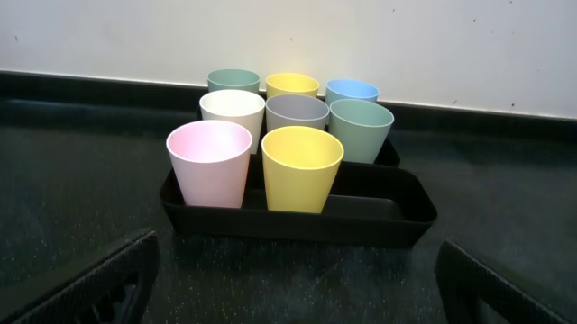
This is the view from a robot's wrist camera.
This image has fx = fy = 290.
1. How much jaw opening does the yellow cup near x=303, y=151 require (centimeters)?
6.1 centimeters
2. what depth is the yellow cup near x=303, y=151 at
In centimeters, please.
29.8 centimeters
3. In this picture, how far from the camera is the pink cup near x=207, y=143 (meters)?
0.294 meters
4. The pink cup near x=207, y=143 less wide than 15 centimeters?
yes
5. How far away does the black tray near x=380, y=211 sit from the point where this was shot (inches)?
12.7 inches
